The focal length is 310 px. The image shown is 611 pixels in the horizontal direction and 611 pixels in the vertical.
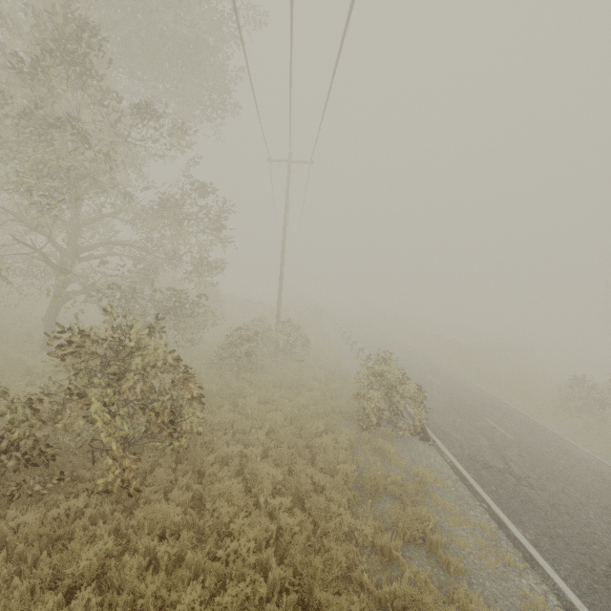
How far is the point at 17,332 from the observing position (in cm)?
1372

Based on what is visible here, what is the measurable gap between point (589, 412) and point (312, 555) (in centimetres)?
2065

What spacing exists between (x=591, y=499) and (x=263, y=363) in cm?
1313

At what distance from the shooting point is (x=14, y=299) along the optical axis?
18594 millimetres

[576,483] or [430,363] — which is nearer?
[576,483]

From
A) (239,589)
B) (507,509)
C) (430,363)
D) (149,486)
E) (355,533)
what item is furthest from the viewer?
(430,363)

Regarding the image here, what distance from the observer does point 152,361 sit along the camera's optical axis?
6785 mm

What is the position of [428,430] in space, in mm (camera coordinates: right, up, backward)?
(4769, -4843, -11875)

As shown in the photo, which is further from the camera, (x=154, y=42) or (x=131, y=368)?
(x=154, y=42)

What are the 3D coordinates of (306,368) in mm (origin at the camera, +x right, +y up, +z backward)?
(76, -3387, -16297)

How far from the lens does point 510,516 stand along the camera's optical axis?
7.70m

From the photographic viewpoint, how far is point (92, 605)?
4.25 m

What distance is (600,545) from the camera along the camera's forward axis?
23.5ft

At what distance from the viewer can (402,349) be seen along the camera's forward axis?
26984 mm

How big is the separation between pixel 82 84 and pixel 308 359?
1425 cm

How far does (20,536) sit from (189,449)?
3.53 meters

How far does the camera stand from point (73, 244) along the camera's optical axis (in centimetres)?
1247

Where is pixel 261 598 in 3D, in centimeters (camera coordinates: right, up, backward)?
(-73, -484, -505)

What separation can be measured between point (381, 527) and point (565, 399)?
58.8 feet

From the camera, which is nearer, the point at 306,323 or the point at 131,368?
the point at 131,368

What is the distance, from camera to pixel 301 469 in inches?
329

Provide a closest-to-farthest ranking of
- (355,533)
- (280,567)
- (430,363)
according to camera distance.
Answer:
(280,567)
(355,533)
(430,363)
